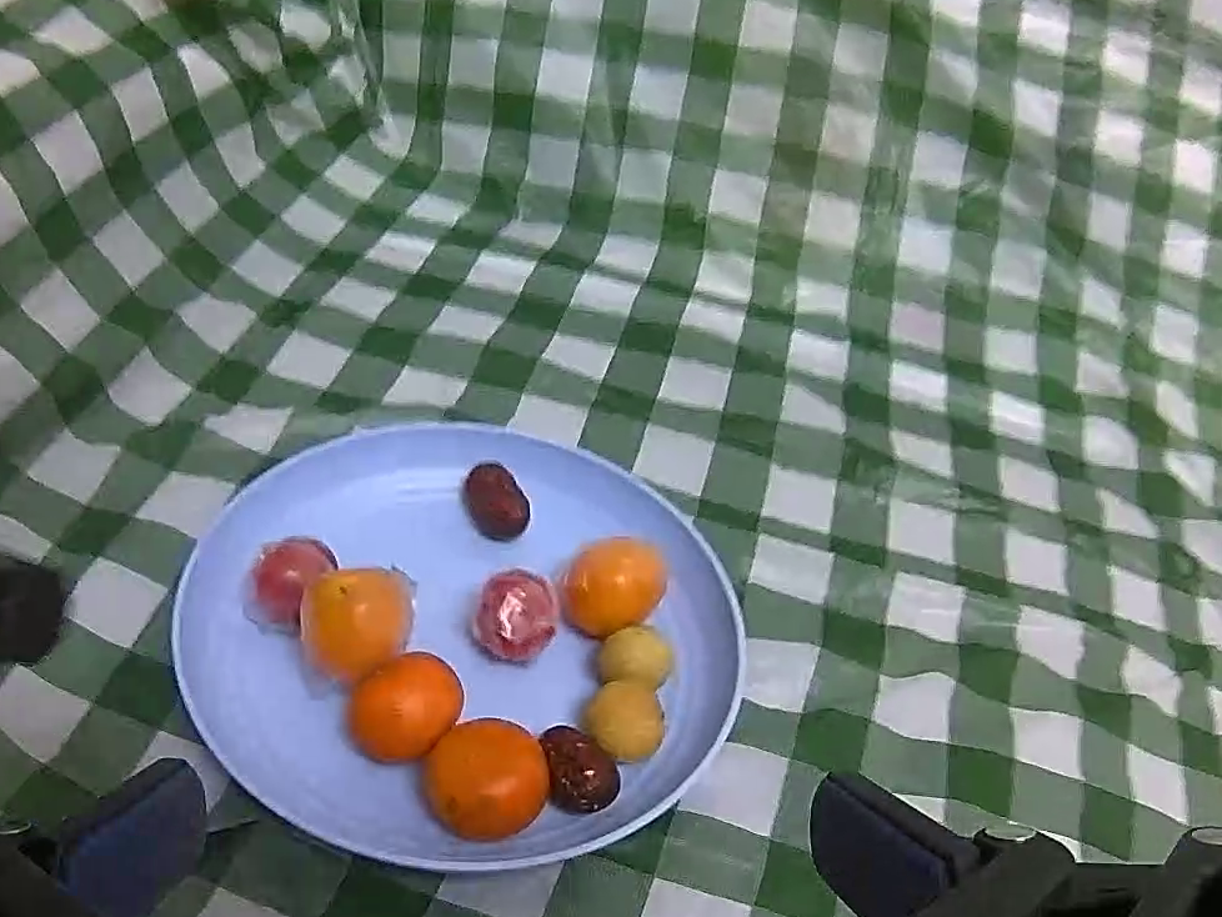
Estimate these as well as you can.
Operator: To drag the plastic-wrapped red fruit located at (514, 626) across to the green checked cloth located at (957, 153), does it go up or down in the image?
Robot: up
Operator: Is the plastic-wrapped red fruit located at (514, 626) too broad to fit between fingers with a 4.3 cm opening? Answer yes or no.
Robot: no
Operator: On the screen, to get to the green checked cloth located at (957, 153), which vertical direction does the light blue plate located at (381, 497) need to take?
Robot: up
